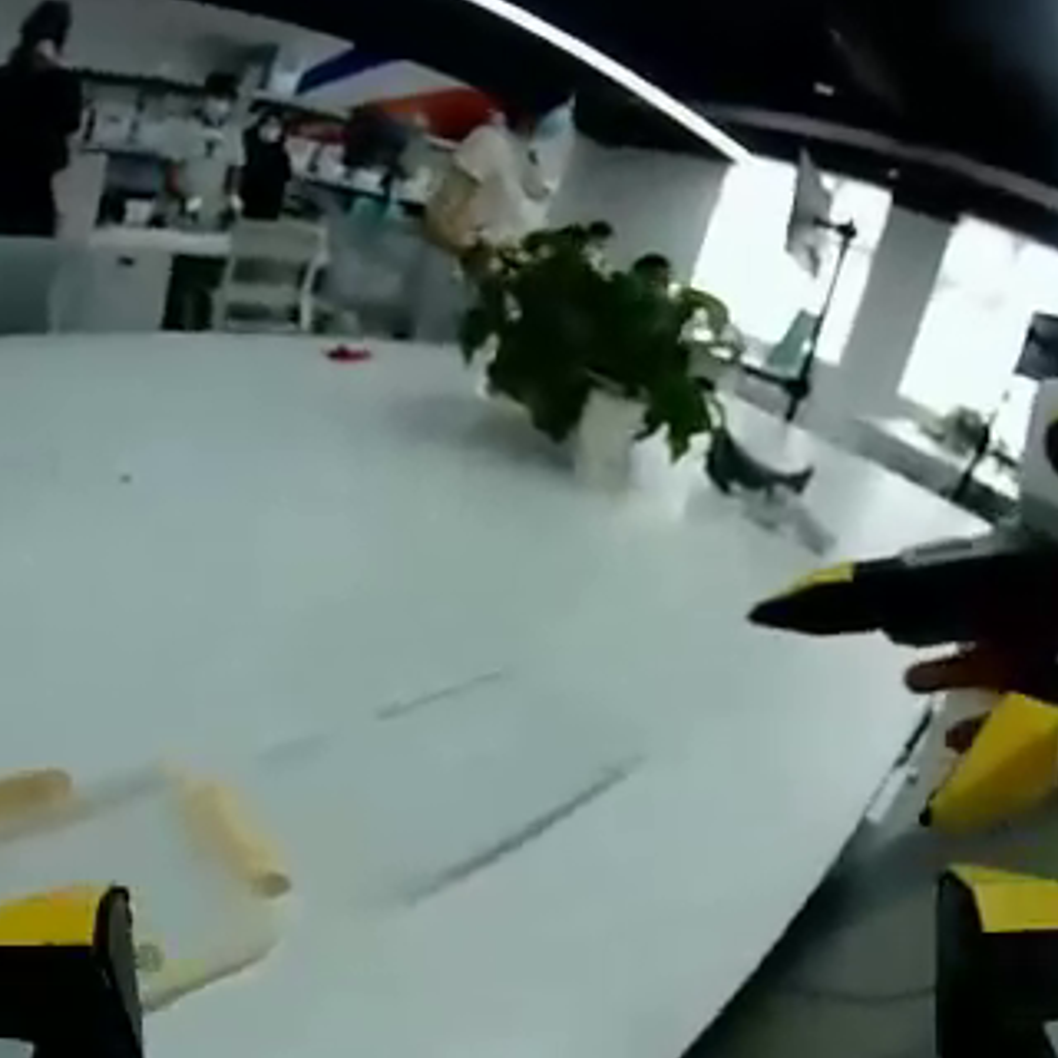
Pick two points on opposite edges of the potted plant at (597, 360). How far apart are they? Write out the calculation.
Physical size ≈ 34.4 cm
Opposite edges: (473, 298), (716, 420)
Apparent size = √((716 - 473)² + (420 - 298)²) = 272 px
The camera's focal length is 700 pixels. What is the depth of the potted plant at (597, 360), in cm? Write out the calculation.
Depth = focal length · physical size / apparent size = 700 · 34.4 / 272 = 88.5 cm
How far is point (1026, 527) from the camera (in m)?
0.24
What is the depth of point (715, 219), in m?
5.46
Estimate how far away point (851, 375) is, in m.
5.22
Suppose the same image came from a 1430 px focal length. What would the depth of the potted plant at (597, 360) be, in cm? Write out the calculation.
Depth = focal length · physical size / apparent size = 1430 · 34.4 / 272 = 180.9 cm
